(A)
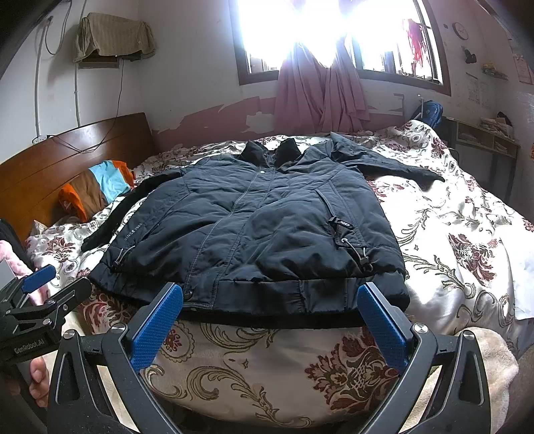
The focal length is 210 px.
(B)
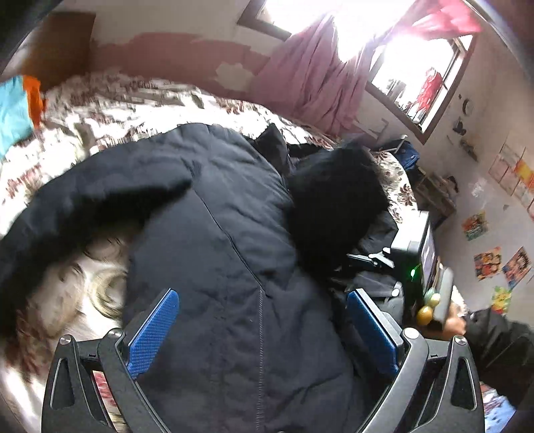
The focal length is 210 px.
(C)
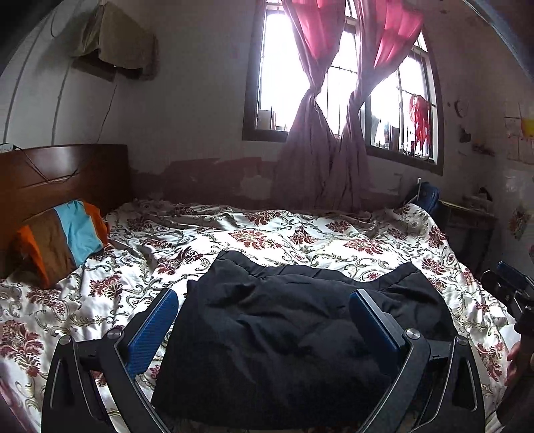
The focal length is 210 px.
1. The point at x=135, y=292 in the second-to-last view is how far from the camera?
4.6 inches
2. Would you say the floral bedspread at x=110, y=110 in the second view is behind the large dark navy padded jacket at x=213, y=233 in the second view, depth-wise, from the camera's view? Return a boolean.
true
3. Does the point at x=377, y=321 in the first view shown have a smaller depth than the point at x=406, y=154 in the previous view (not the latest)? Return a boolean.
true
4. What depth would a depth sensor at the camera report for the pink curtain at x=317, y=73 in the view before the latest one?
34.0 inches
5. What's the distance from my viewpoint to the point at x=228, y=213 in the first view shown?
16.0 inches
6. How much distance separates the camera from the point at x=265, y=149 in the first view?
32.4 inches
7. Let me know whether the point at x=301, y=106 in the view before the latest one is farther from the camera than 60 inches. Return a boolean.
false
